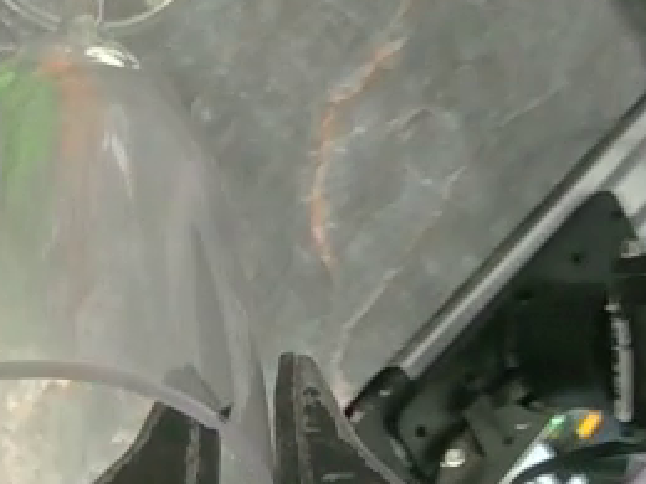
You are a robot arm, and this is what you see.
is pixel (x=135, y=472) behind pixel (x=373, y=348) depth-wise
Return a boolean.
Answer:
false
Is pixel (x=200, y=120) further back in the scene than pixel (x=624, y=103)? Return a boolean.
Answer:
false
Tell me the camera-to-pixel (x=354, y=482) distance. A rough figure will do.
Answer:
10 cm
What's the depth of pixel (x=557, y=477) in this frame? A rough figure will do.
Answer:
57 cm
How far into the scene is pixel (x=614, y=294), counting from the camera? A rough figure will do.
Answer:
47 cm
